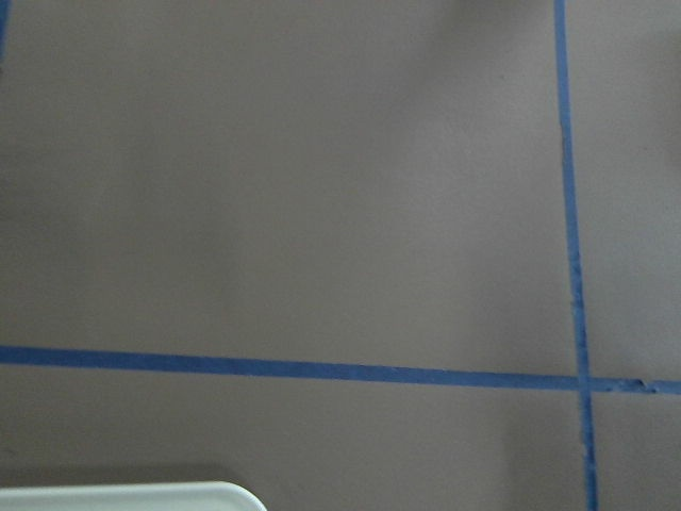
**What's the extra depth of the surface at (541,150) beyond the surface at (326,415)? Roughly is fine.**
7 centimetres.

**What's the extra depth of the surface at (581,247) beyond the surface at (337,312)? Roughly is fine.**
5 centimetres.

**What's the extra depth of the surface at (397,258) beyond the surface at (188,460)? Roughly is fine.**
5 centimetres.

